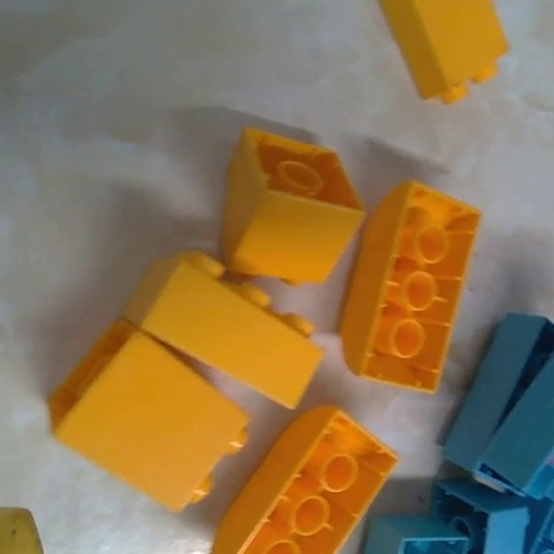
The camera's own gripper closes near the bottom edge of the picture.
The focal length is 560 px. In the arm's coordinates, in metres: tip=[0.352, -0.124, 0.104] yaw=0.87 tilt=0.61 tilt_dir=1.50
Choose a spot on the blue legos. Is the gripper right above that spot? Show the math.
Blue legos: pixel (549, 404)
Where the gripper would land: (207, 448)
Gap right in the picture ≈ 0.117 m
Gap up in the picture ≈ 0.001 m
Picture right, in the arm's axes = (cos(yaw), sin(yaw)) = (cos(0.87), sin(0.87)) = (0.645, 0.764)
Picture up, in the arm's axes = (-sin(yaw), cos(yaw)) = (-0.764, 0.645)
Move = gap right · picture right + gap up · picture up = 0.117 · (0.645, 0.764) + 0.001 · (-0.764, 0.645) = (0.075, 0.090) m
New position = tip + move = (0.352, -0.124) + (0.075, 0.090) = (0.427, -0.034) m
Length of the move = √(0.075² + 0.090²) = 0.117 m
Lined up (within 0.02 m)? 0.117 ≥ 0.02, so no
